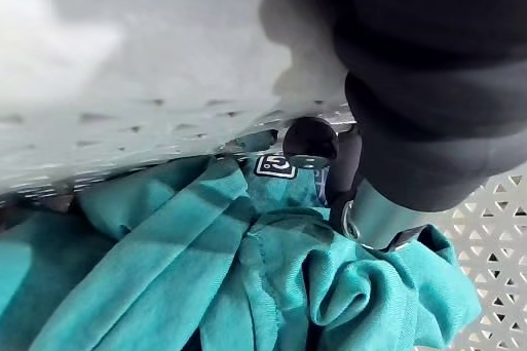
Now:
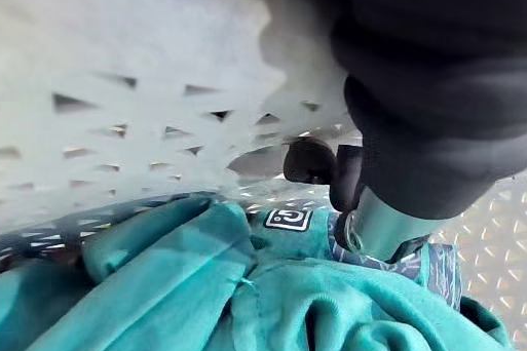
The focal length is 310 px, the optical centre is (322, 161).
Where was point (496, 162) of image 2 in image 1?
on the gripper
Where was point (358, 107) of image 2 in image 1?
on the gripper
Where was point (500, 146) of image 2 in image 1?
on the gripper
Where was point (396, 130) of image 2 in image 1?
on the gripper
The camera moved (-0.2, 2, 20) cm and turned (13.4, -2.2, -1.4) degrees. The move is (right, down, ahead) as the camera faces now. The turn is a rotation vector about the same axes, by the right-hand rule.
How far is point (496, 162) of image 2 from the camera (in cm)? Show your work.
In image 1: it moves with the camera, so can't triangulate
Depth ≈ 7.0 cm
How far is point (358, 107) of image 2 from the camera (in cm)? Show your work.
In image 1: it moves with the camera, so can't triangulate
Depth ≈ 6.9 cm
